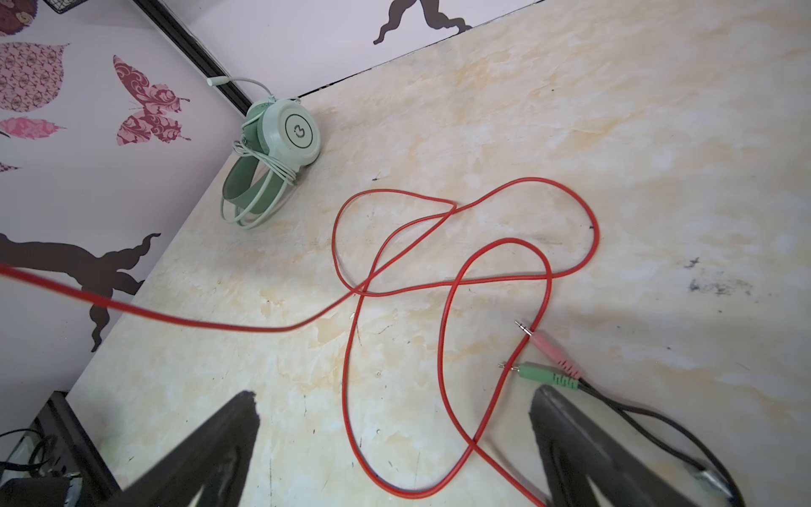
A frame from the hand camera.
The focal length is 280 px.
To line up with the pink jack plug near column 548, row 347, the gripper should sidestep right.
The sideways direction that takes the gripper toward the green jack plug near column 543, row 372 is right.
